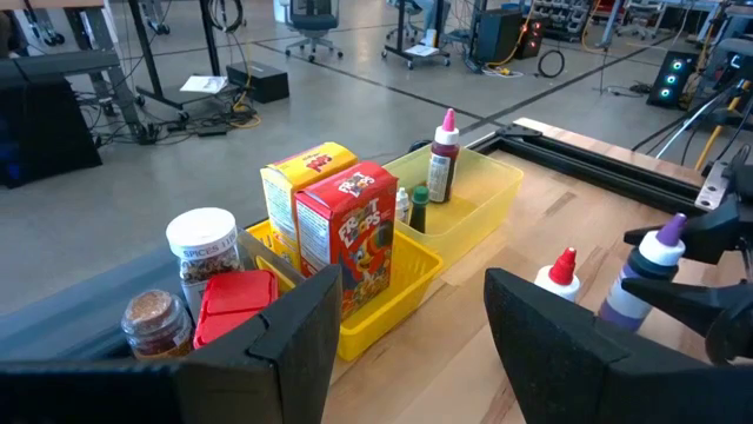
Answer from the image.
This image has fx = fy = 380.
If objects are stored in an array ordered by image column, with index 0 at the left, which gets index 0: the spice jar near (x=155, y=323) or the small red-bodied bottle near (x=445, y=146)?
the spice jar

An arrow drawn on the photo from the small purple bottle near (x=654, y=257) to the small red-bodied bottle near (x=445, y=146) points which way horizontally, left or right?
left

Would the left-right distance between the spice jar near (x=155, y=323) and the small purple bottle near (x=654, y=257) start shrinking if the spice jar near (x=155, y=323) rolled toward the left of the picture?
no

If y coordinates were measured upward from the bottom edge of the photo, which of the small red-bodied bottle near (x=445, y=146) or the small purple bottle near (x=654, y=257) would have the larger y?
the small red-bodied bottle

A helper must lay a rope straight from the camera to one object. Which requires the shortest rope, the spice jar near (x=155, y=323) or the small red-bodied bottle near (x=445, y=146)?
the spice jar

